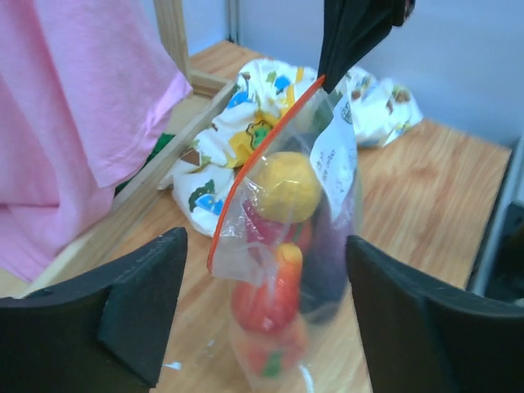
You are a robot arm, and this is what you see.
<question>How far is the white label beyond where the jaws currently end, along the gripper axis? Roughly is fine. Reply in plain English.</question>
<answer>Close to 13cm.</answer>
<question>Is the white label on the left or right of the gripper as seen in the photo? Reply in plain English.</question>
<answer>Right, I think.</answer>
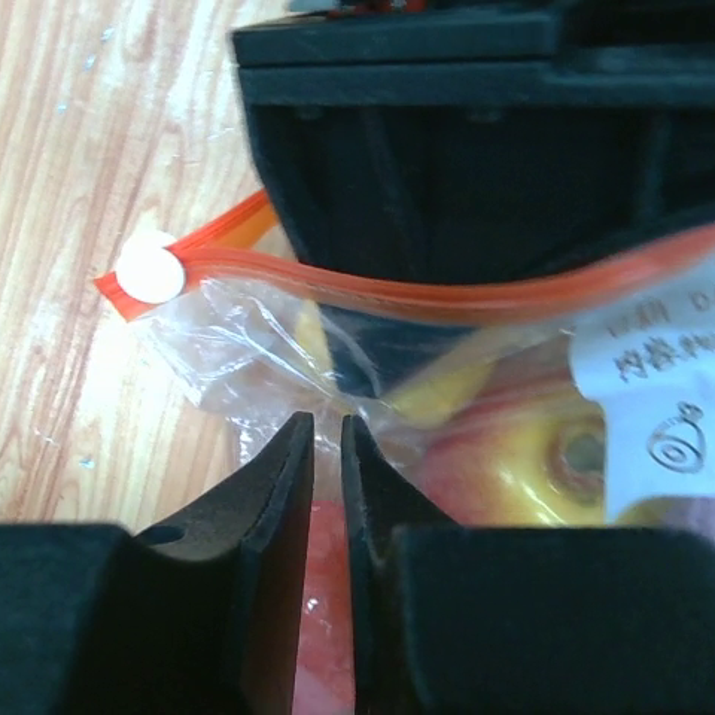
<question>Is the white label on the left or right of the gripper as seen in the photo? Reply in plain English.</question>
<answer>Right, I think.</answer>
